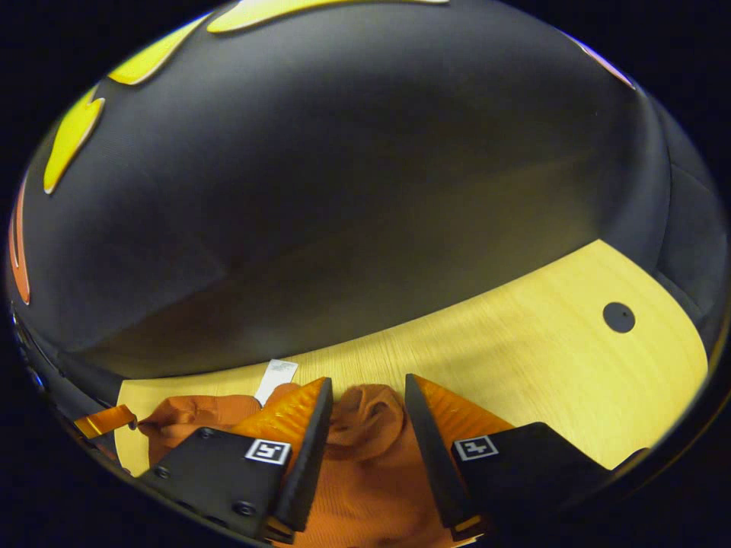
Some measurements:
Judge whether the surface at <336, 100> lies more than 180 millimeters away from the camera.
no
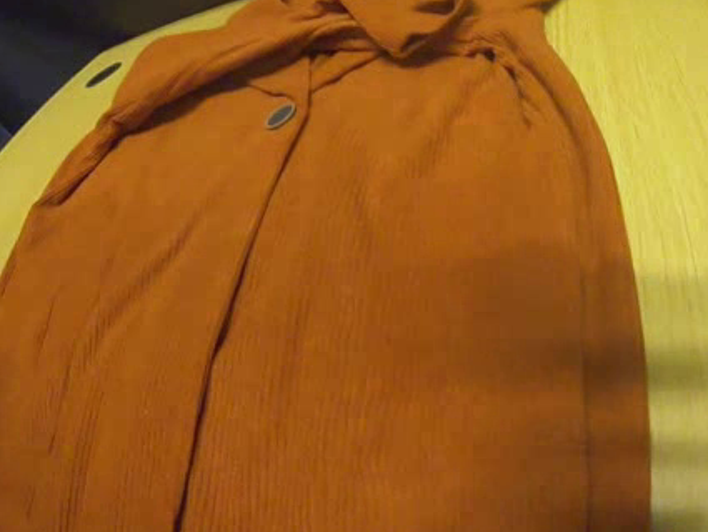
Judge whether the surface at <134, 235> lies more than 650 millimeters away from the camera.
no
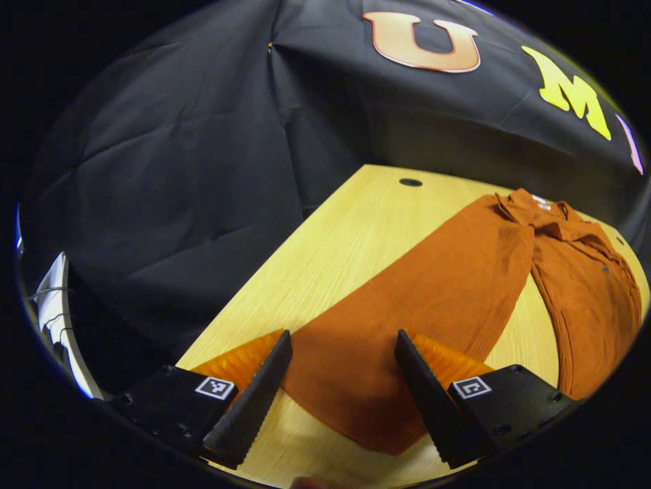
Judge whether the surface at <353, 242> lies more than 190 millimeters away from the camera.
yes
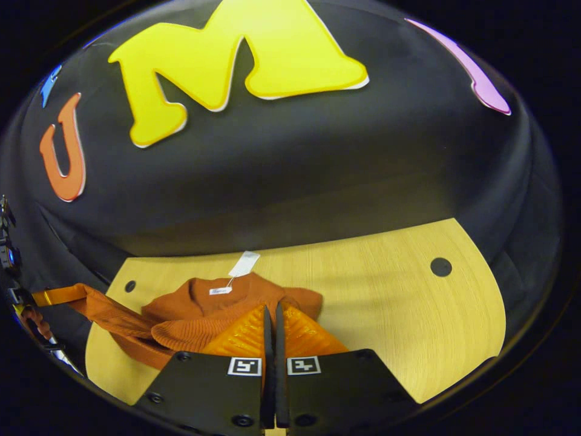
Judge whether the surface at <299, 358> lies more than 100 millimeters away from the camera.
no
